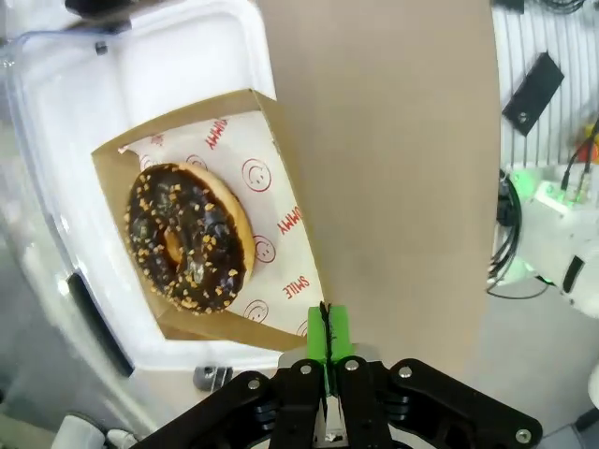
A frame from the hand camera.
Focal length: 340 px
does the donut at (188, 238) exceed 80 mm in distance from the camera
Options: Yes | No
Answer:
Yes
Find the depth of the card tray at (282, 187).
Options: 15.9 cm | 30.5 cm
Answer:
15.9 cm
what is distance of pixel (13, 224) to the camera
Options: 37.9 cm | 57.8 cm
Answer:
37.9 cm
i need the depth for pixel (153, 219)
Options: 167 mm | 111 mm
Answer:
167 mm
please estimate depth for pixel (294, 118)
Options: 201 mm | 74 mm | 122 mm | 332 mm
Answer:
332 mm
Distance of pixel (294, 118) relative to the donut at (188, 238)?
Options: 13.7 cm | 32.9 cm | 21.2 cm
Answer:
21.2 cm
